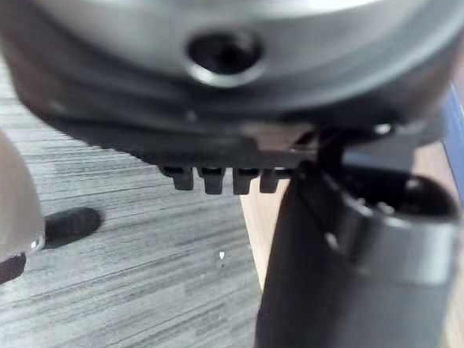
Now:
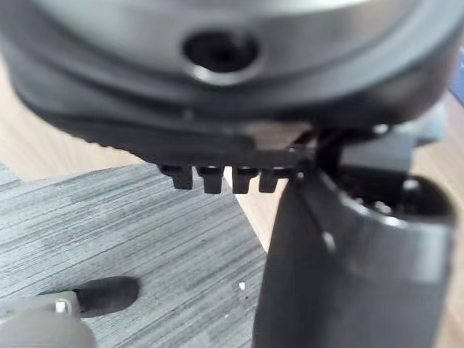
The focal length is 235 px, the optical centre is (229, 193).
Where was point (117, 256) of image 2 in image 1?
[122, 198]
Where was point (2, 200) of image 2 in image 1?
hidden
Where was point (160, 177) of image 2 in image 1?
hidden
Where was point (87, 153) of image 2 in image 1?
hidden
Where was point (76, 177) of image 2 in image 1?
hidden
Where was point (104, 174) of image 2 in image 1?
hidden
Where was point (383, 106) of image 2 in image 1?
on the gripper
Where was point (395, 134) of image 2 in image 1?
moved
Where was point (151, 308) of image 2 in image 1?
[141, 252]
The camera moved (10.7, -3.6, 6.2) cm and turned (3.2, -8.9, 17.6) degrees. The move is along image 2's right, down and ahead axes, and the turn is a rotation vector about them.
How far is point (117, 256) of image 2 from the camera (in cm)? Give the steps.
Match in image 1: (122, 198)
Lens distortion: small
Corrected for the turn = (122, 198) rotated by (-3.2, 8.9, -17.6) degrees = (170, 236)
Disparity in x = 170 - 117 = 53 px
Pixels from centre = 170 - 229 = -59 px
Depth = (focal length * move right - pixels from centre * move ahead) / disparity = (235 * 10.7 - (-59) * 6.2) / 53 = (2514.5 - (-365.8)) / 53 = 2880.3 / 53 = 54.3 cm
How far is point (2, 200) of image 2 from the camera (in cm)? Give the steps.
Match in image 1: hidden, so can't triangulate
Estimated depth ≈ 50.8 cm
